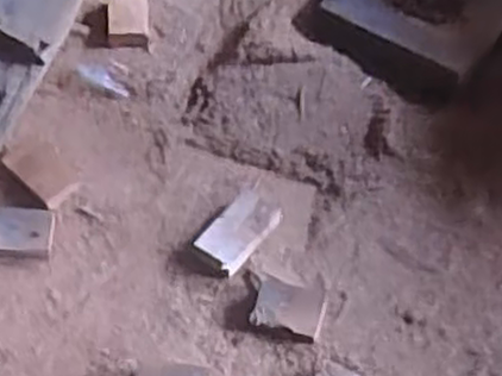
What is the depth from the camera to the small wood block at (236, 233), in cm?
90.1
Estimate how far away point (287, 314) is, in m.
0.844
